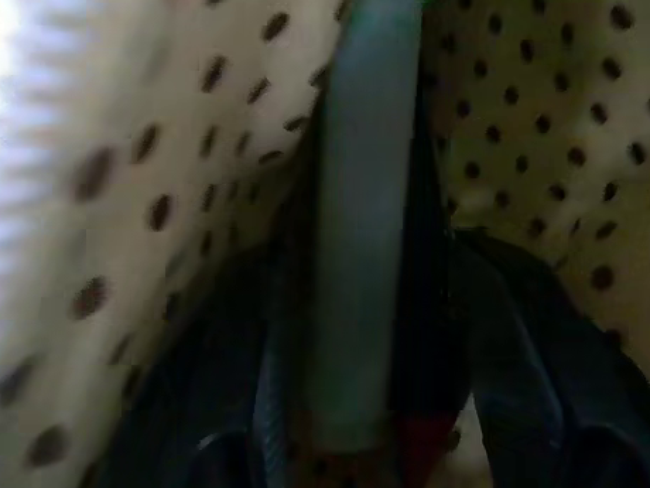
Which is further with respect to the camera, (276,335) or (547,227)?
(547,227)

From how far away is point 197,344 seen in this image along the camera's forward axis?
7.0 cm

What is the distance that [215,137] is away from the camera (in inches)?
2.72

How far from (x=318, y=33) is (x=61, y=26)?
0.117 ft

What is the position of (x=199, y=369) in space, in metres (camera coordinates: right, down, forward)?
(-0.014, 0.014, 0.066)

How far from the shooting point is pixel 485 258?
0.084 m

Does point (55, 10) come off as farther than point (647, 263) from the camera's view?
No

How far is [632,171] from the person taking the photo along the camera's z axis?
0.283ft

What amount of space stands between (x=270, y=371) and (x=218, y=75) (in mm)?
35

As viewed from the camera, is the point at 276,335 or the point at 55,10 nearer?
the point at 55,10

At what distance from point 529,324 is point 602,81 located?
0.045m

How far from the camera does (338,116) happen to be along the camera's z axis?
3.81 inches

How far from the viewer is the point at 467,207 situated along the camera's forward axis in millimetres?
115

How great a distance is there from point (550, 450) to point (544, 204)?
0.054 meters

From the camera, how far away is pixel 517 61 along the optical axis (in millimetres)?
101

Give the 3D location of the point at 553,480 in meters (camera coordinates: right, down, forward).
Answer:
(0.025, 0.026, 0.061)

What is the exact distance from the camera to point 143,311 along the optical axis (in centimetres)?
7.0

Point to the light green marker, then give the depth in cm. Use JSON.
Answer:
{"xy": [366, 177], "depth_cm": 8.8}
